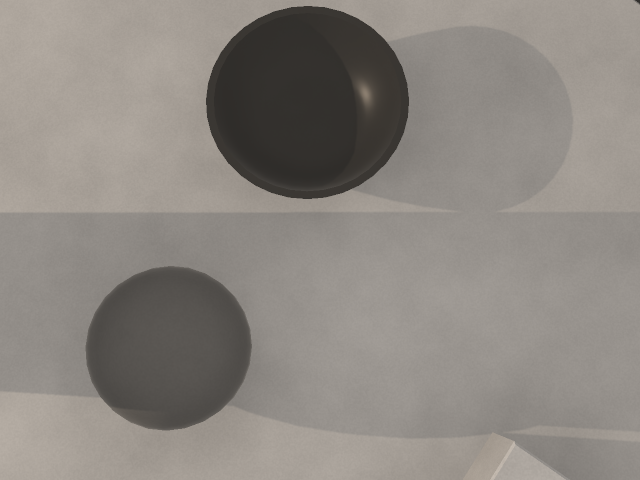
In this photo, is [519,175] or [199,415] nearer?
[199,415]

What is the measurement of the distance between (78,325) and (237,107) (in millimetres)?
107

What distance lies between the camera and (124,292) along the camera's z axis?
23.1 cm

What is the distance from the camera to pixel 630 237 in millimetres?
282

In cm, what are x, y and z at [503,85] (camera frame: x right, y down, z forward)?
(7.7, -6.5, 29.3)

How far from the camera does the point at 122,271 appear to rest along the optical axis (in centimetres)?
28.0

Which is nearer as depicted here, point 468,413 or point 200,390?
point 200,390

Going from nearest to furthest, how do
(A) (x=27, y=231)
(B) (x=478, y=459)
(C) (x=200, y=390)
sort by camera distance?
(C) (x=200, y=390) < (B) (x=478, y=459) < (A) (x=27, y=231)

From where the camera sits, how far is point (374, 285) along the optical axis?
0.279m

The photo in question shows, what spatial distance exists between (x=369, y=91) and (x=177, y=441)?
15.7 centimetres

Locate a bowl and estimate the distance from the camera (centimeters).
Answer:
(307,102), 28.8 centimeters

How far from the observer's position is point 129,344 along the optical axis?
21.9 centimetres

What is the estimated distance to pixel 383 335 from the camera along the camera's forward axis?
0.903ft

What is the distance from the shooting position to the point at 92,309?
27.7 centimetres

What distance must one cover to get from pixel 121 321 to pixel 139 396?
2.4 centimetres

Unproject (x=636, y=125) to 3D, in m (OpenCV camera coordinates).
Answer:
(0.131, -0.047, 0.290)

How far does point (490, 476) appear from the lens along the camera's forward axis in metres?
0.237

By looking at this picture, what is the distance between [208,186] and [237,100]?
3.7 cm
